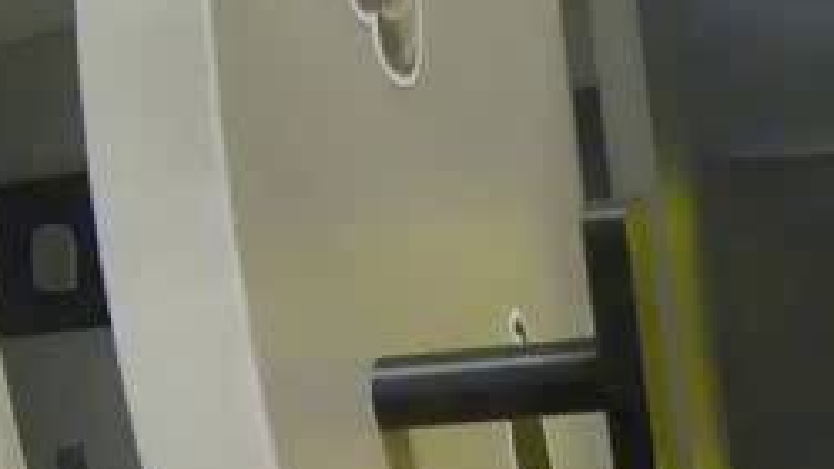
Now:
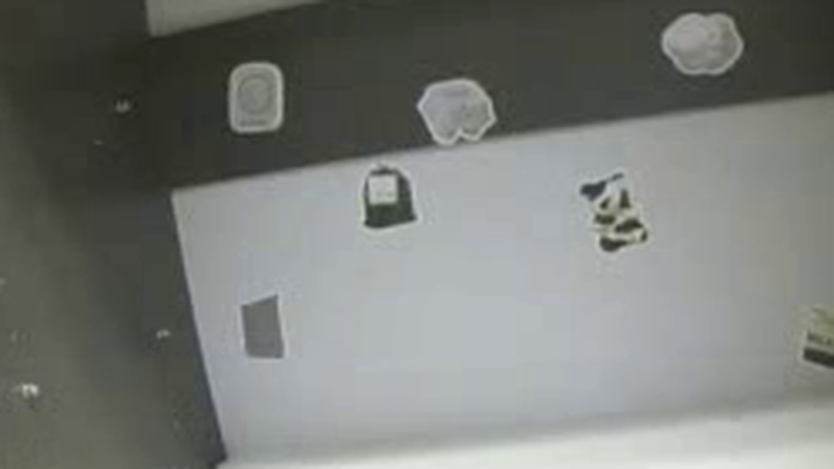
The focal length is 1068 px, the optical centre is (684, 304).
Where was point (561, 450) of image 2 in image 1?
out of view
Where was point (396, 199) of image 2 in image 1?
hidden
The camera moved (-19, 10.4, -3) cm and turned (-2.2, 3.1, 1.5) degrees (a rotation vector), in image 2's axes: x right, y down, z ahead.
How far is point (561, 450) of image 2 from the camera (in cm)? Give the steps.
In image 1: out of view, so can't triangulate
Depth ~ 62.7 cm
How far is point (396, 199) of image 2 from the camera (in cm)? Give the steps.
In image 1: hidden, so can't triangulate
Depth ~ 66.0 cm
